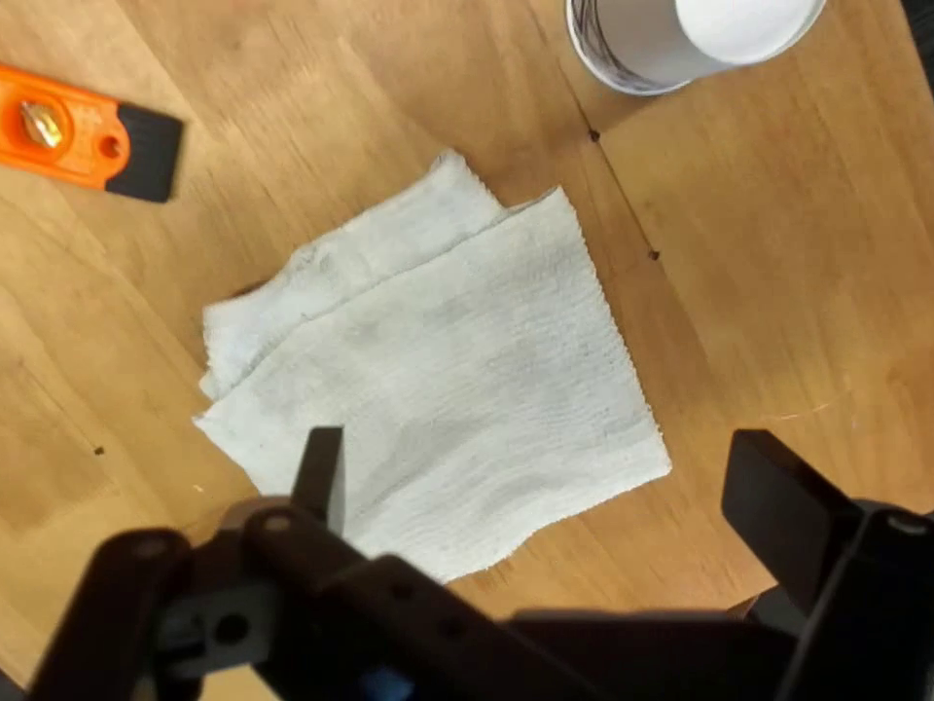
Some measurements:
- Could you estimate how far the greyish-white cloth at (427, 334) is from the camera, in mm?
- 357mm.
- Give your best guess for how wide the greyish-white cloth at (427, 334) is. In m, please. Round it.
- 0.21m.
